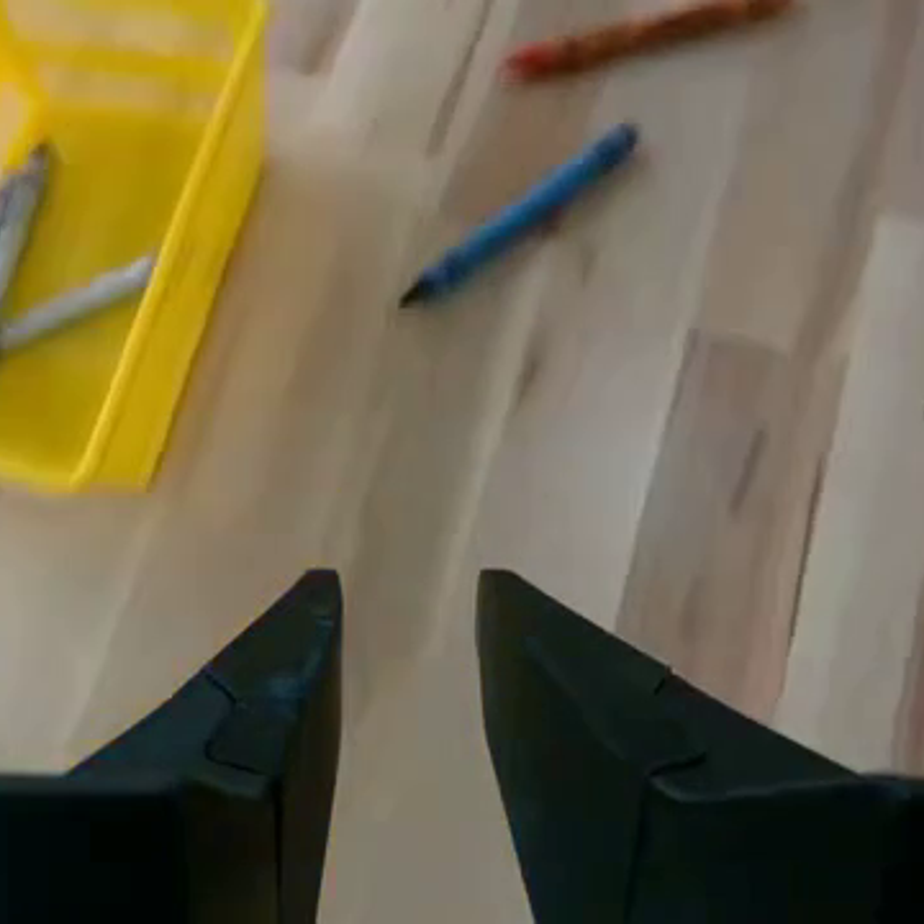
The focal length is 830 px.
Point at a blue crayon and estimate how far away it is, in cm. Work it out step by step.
Position in the image: (607, 152)
Edges: (408, 304), (635, 131)
Span in pixels = √((635 - 408)² + (304 - 131)²) = 285 px
Physical span ≈ 8.9 cm
Depth = focal length · physical span / span in pixels = 830 · 8.9 / 285 = 25.9 cm
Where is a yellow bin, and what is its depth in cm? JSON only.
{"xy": [121, 78], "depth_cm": 27.3}
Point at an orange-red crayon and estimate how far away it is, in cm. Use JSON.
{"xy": [560, 55], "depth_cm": 27.4}
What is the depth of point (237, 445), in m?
0.255
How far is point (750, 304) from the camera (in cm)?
24.2
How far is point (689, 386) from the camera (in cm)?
23.8
